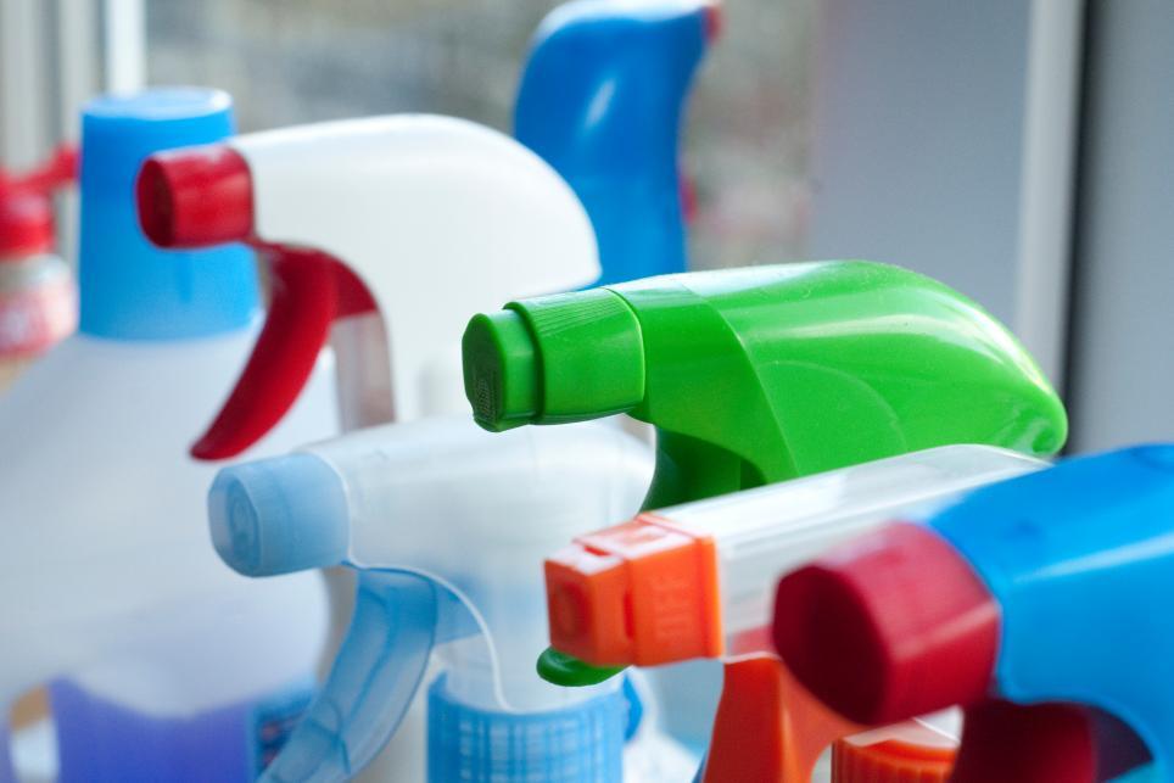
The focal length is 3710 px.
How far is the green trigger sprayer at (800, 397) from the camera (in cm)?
62.8
